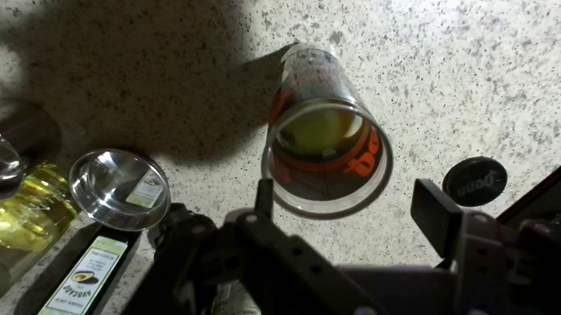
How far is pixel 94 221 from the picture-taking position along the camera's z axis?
48.5 centimetres

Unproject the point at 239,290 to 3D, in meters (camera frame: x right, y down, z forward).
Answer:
(-0.060, 0.181, 0.439)

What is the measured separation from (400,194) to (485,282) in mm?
386

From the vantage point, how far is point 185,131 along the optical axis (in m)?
0.41

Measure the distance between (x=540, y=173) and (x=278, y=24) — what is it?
0.39m

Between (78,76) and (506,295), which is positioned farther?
(78,76)

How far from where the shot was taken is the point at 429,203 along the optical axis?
144mm

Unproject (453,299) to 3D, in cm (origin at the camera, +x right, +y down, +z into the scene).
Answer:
(4.0, 3.3, 7.5)

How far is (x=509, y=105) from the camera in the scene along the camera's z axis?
384 millimetres

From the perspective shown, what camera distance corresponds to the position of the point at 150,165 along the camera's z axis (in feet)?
1.38

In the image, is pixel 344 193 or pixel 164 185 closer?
pixel 344 193

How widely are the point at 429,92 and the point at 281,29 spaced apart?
18.8 centimetres

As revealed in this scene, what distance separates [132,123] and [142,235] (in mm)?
188

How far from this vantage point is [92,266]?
405 mm

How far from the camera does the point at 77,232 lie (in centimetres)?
48.3

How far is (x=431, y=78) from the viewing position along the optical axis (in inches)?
14.61

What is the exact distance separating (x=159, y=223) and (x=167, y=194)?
45 mm

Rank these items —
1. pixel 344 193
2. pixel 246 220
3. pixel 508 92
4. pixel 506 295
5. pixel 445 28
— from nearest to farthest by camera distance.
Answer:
1. pixel 506 295
2. pixel 246 220
3. pixel 344 193
4. pixel 445 28
5. pixel 508 92

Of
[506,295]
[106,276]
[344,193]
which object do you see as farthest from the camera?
[106,276]

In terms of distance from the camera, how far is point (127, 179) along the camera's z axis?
445 mm

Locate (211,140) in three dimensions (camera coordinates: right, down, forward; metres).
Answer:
(-0.093, -0.023, 0.418)

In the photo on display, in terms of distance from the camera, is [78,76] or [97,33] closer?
[97,33]

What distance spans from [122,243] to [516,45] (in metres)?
0.55
